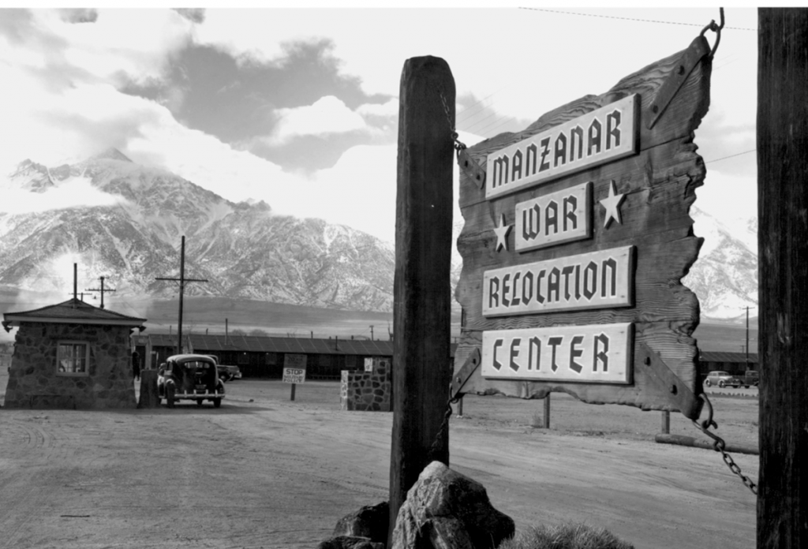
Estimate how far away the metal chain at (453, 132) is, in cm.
451.2
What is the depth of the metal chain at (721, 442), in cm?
284.8
